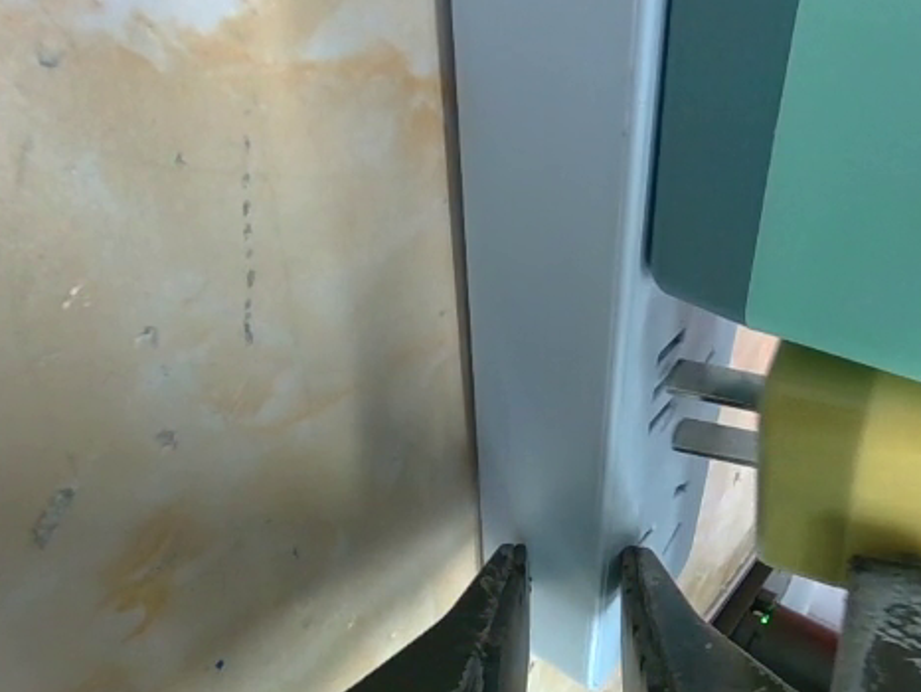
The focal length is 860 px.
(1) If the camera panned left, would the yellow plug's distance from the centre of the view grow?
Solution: Yes.
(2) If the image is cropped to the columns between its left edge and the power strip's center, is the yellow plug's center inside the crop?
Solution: No.
